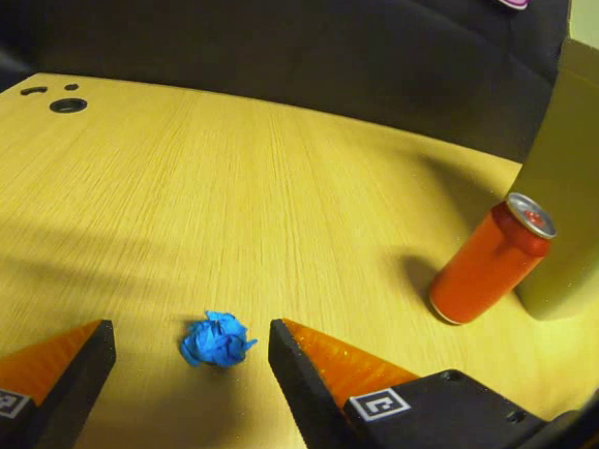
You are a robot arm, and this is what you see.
(1) So is the point at (199, 165) further from the camera than 10 inches, would you say? Return a boolean.
Solution: True
(2) Is the distance from the camera to the point at (178, 195) greater than the distance to the point at (166, 279)? Return a boolean.
Solution: True
(3) Checking: how far is the point at (56, 99) from my camera right now (inches)? Reply in plain English.
Solution: It's roughly 13.2 inches from the lens.
(4) how much further is the point at (285, 86) than the point at (52, 299) from the cam
(in inches) Reply in plain English.
Solution: By about 12.4 inches.
(5) Would the point at (201, 20) be more than 10 inches from the camera in this shot? Return a boolean.
Solution: True
(6) Between the point at (285, 86) and the point at (178, 195), what's the distance (inches)? Reply in plain English.
Solution: roughly 11.8 inches
